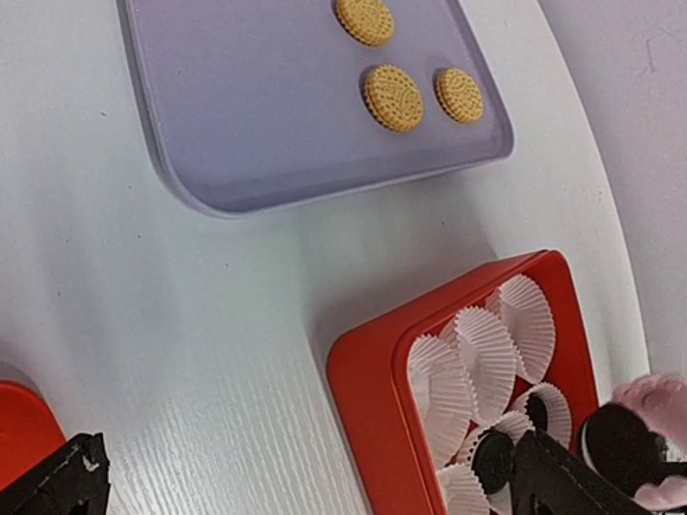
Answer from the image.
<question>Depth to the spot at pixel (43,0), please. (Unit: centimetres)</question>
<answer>The spot at pixel (43,0) sits about 18.4 centimetres away.</answer>
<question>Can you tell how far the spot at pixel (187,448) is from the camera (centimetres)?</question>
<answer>19.8 centimetres, roughly.</answer>
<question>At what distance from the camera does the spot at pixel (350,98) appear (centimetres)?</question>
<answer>Maybe 29.4 centimetres.</answer>
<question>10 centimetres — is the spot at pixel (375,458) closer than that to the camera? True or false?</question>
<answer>False</answer>
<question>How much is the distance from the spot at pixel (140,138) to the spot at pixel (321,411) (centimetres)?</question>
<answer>Around 16.8 centimetres, point to point.</answer>
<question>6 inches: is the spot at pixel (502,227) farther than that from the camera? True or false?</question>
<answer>True</answer>
